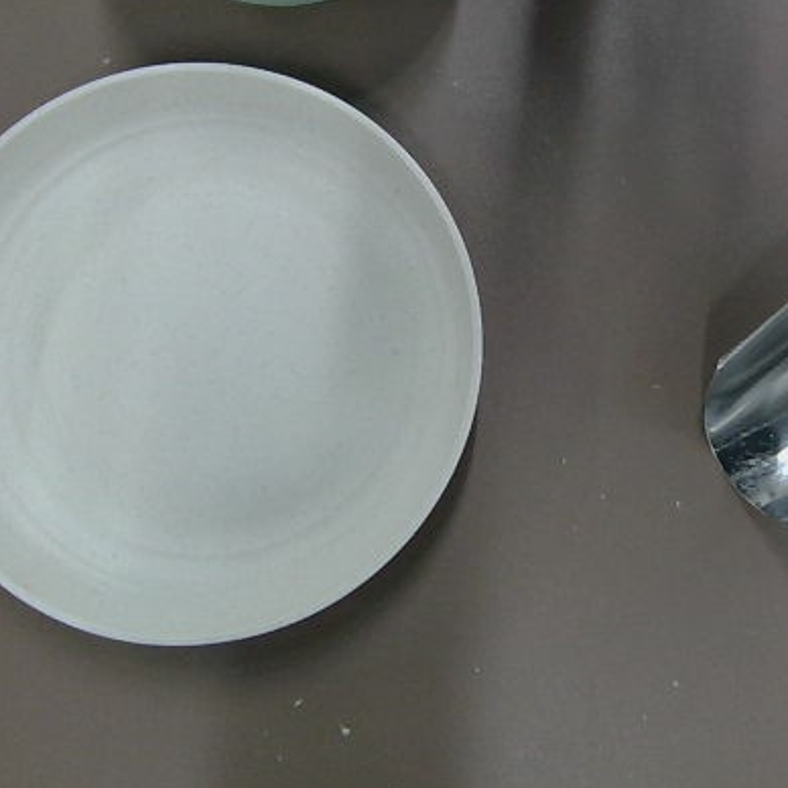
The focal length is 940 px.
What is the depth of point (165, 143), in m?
0.344
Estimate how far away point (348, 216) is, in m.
0.347
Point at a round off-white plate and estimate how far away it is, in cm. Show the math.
Pixel: (189, 350)
Opposite edges: (188, 66), (188, 642)
Size in pixels = 642 - 66 = 576 px
Physical size: about 20.1 cm
Depth = focal length * physical size / size in pixels = 940 * 20.1 / 576 = 32.8 cm
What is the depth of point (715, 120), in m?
0.353
